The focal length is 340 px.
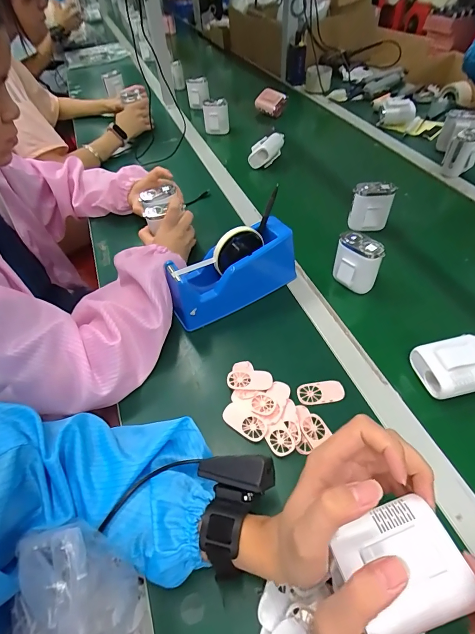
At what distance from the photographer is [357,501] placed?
0.703 ft

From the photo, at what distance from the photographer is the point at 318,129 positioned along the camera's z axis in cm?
141.5

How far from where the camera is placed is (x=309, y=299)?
21.37 inches

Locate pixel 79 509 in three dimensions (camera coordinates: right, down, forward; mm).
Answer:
(-145, 176, 318)

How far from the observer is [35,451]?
31.9 cm

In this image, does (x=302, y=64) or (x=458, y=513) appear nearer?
(x=458, y=513)

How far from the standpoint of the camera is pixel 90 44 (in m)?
1.972

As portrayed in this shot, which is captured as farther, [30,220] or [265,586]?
[30,220]

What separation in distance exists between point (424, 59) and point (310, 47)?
800 mm

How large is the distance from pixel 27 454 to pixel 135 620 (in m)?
0.186

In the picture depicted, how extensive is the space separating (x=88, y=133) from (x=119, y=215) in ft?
2.317

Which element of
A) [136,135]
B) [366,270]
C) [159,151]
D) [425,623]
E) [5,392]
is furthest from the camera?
[136,135]

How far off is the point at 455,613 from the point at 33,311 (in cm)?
47.1

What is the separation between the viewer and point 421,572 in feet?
0.718

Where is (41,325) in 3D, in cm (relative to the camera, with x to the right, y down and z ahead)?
(-23.9, 1.0, 41.5)

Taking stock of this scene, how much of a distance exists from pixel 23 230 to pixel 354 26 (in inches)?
53.52

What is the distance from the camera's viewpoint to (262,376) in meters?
0.457

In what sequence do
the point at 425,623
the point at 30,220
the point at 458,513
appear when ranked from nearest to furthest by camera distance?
the point at 425,623
the point at 458,513
the point at 30,220

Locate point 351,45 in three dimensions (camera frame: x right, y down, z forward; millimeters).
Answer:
(432, -1034, 1297)

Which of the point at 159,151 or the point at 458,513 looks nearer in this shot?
the point at 458,513

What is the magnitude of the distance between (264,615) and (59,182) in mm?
816

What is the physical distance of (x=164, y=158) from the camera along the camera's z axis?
2.938 feet

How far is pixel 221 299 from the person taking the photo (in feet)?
1.679
